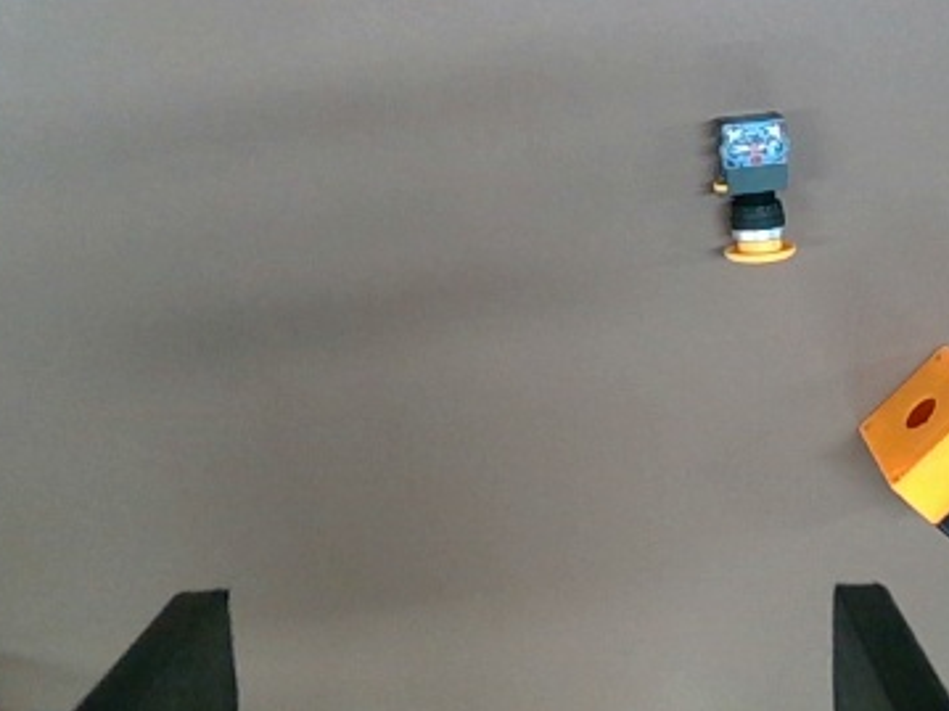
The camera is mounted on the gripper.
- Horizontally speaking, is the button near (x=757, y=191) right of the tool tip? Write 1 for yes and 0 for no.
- 1
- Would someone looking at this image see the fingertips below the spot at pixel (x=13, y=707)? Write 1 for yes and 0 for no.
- 0.
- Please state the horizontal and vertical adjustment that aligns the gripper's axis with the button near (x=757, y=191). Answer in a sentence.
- In the gripper frame, pointing the fingers straight at the button near (x=757, y=191) calls for a shift of 9.8 cm to the right and 3.8 cm up.
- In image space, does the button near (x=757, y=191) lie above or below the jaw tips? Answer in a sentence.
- In the 2D image, the button near (x=757, y=191) is above the jaw tips.
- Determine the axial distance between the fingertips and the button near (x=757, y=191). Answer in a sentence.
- Along the tool axis, the button near (x=757, y=191) sits beyond the tool tip by 38.9 cm.
